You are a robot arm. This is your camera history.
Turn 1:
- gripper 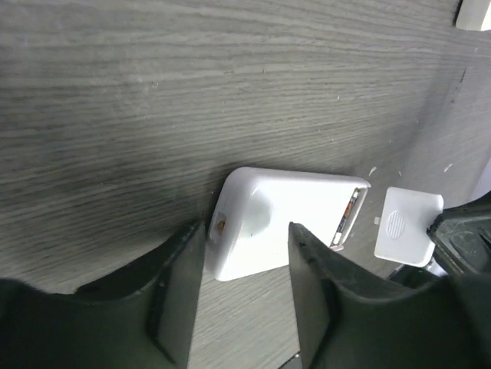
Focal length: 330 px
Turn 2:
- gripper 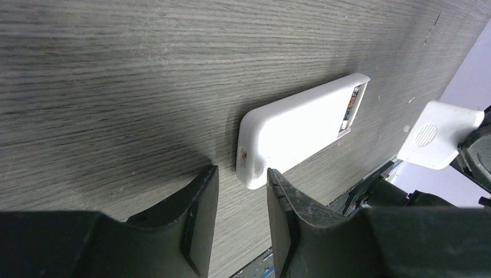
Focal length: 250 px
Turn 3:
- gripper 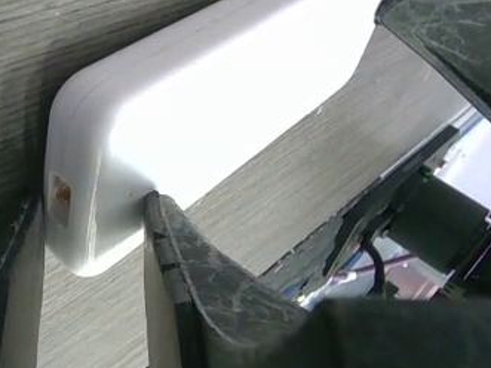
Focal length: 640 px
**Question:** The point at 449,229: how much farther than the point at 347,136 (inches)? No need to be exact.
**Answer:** 7

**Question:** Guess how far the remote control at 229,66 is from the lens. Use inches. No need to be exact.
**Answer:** 6

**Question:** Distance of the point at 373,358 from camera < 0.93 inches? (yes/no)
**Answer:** no

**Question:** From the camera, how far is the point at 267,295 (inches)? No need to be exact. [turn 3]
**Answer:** 3

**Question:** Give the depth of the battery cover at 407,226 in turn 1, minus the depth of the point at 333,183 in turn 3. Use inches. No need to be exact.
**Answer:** -7

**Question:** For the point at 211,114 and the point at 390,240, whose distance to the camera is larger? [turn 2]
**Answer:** point at 211,114

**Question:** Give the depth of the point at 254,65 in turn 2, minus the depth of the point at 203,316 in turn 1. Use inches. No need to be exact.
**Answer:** -2

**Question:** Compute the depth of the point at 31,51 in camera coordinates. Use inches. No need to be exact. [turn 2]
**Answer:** 3

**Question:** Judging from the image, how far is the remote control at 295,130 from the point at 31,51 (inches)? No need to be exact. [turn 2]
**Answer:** 5

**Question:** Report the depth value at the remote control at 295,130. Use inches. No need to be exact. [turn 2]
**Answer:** 6

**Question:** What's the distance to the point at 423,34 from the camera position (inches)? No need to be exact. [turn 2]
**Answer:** 11

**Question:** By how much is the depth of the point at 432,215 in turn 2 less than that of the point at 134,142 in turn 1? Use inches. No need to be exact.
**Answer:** 3

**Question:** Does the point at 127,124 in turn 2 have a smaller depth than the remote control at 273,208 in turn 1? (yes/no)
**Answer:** yes

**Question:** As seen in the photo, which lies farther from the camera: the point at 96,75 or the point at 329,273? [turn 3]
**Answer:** point at 329,273

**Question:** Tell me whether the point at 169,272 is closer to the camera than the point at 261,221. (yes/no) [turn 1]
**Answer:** yes

